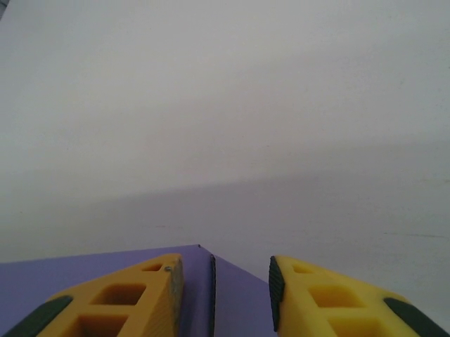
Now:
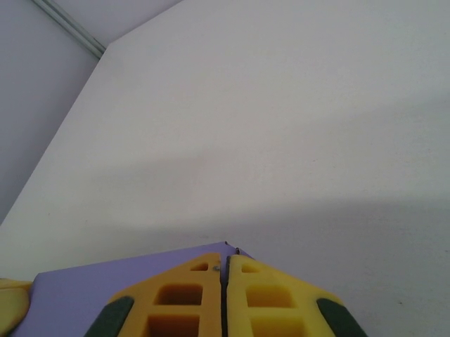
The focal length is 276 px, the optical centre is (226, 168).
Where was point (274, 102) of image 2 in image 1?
[228, 84]
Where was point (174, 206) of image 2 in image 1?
[129, 196]
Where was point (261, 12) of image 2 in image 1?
out of view
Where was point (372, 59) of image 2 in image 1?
[325, 43]
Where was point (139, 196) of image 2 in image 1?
[88, 186]
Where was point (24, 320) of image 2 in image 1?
out of view
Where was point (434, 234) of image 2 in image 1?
[378, 222]
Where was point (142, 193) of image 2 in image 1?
[91, 182]
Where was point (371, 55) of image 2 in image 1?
[324, 38]
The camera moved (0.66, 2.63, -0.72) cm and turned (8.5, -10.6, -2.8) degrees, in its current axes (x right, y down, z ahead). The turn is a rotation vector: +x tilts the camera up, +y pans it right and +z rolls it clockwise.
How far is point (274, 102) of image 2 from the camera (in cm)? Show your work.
Same point in image 1: (228, 84)
Lens distortion: small
Corrected for the turn = (228, 84) rotated by (-8.5, 10.6, 2.8) degrees = (282, 127)
Disparity in y = 127 - 102 = 25 px
Pixels from centre = 127 - 168 = -41 px
Depth = (focal length * move down - pixels from centre * move ahead) / disparity = (276 * 2.63 - (-41) * (-0.72)) / 25 = (725.88 - 29.52) / 25 = 696.36 / 25 = 27.9 cm
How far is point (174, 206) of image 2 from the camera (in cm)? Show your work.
Same point in image 1: (129, 196)
Lens distortion: small
Corrected for the turn = (129, 196) rotated by (-8.5, 10.6, 2.8) degrees = (180, 233)
Disparity in y = 233 - 206 = 27 px
Pixels from centre = 233 - 168 = 65 px
Depth = (focal length * move down - pixels from centre * move ahead) / disparity = (276 * 2.63 - 65 * (-0.72)) / 27 = (725.88 - (-46.8)) / 27 = 772.68 / 27 = 28.6 cm
